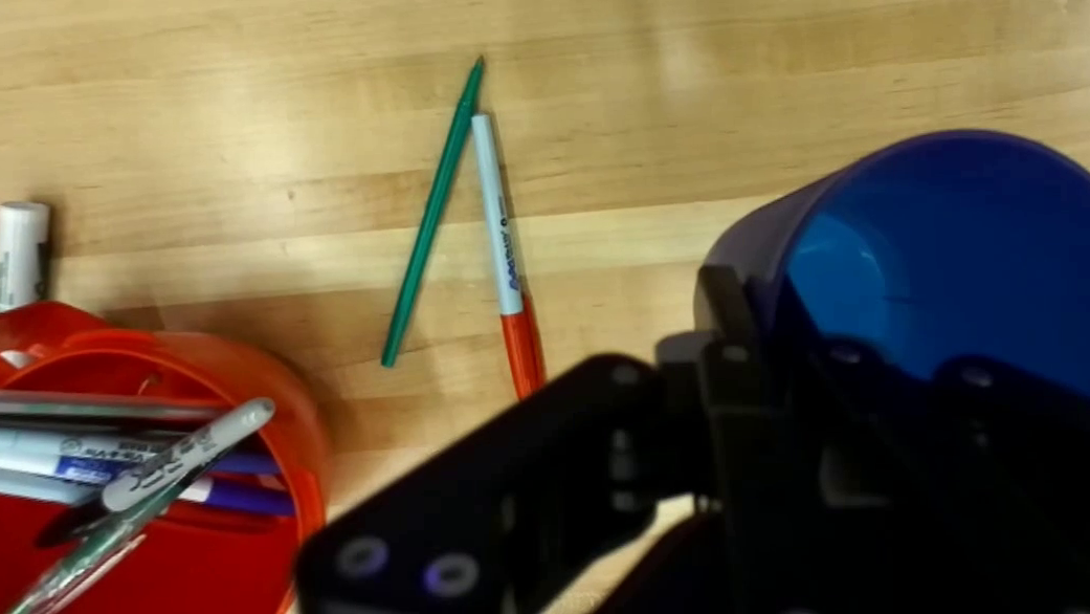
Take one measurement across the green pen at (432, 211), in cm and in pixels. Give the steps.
Real size ≈ 14.8 cm
Opposite edges: (384, 366), (482, 57)
Size in pixels = sqrt((482 - 384)^2 + (366 - 57)^2) = 324 px
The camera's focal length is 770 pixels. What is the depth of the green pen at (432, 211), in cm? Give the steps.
Distance = focal length * real size / size in pixels = 770 * 14.8 / 324 = 35.2 cm
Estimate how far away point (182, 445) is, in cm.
27.8
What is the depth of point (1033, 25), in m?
0.333
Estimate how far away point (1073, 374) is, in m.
0.181
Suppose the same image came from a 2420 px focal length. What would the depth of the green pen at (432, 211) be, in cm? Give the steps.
Distance = focal length * real size / size in pixels = 2420 * 14.8 / 324 = 110.5 cm
